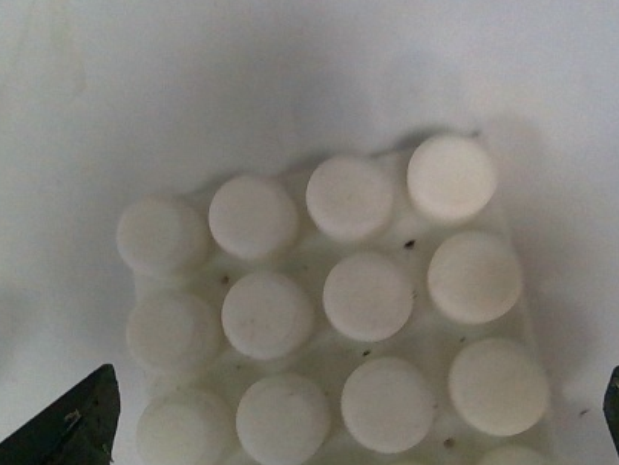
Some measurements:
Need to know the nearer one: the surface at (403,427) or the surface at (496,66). surface at (403,427)
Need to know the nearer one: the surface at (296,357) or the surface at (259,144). surface at (296,357)
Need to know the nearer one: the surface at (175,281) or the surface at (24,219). surface at (175,281)
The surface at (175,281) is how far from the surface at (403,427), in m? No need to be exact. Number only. 0.08
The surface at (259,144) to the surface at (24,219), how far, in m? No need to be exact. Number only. 0.09
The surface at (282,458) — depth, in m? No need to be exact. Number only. 0.17
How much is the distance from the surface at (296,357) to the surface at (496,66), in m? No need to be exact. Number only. 0.12
